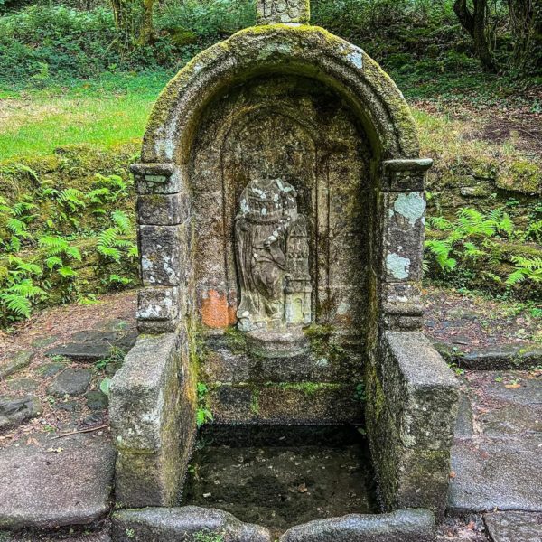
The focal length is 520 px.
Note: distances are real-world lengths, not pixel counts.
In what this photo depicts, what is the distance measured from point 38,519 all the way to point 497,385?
401cm

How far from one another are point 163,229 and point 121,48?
1339 centimetres

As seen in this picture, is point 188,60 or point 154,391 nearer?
point 154,391

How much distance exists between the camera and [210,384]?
15.2 feet

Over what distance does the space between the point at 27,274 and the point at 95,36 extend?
12841mm

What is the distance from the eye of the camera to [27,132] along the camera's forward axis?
29.4ft

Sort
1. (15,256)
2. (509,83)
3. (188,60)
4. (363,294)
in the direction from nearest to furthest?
(363,294), (15,256), (509,83), (188,60)

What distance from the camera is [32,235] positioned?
271 inches

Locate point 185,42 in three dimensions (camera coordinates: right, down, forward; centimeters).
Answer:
(-262, -703, 1588)

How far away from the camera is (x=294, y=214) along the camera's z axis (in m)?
4.45

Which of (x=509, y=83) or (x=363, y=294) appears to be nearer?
(x=363, y=294)

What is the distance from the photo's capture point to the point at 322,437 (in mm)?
4484

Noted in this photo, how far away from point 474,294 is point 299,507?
3.99 meters

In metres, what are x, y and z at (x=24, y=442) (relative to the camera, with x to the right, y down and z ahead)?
(-1.99, 1.38, 4.17)

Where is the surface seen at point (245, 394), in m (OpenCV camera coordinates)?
(-0.23, 1.10, 4.62)

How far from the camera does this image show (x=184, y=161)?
412 centimetres

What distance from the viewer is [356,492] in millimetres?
3814

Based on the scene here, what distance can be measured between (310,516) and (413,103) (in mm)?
9368

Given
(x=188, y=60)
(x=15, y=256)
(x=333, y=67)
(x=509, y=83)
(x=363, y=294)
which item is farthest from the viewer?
(x=188, y=60)

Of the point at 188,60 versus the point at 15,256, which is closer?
the point at 15,256

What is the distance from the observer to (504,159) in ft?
24.5

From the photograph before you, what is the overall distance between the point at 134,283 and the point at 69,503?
3.93 meters

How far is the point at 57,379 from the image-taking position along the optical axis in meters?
5.02
